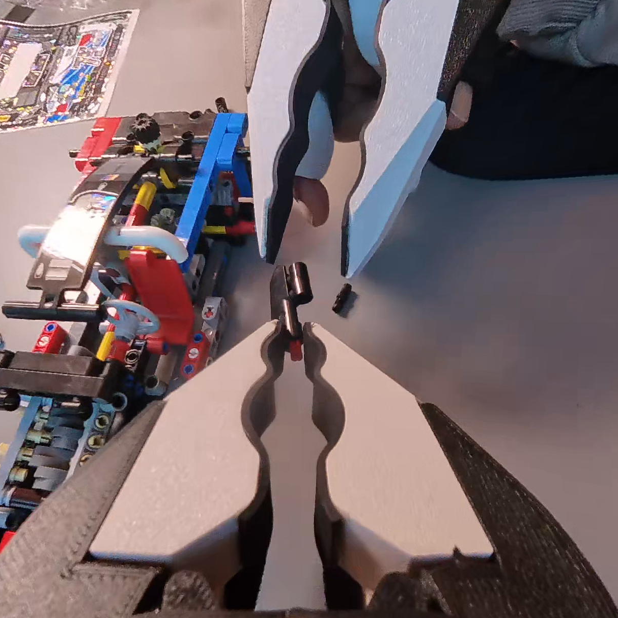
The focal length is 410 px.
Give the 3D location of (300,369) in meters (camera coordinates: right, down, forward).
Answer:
(-0.004, 0.031, 0.197)

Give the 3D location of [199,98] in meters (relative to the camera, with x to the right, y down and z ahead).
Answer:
(-0.084, -0.155, 0.334)

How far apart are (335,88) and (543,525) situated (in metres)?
0.185

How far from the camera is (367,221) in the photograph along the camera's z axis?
0.512 ft

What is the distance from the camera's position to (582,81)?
0.254m

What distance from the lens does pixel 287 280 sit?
16.5cm

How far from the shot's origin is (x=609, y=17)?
0.759ft

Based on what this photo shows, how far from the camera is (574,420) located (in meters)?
0.170

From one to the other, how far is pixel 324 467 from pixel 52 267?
13.7 centimetres

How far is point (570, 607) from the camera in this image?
0.054 meters

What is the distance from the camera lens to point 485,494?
0.071 m

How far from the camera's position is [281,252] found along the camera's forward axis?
0.789ft

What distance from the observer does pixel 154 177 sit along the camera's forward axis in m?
0.219

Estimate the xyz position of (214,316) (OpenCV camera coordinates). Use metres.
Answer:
(-0.047, 0.006, 0.201)

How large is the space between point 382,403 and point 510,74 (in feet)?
0.831
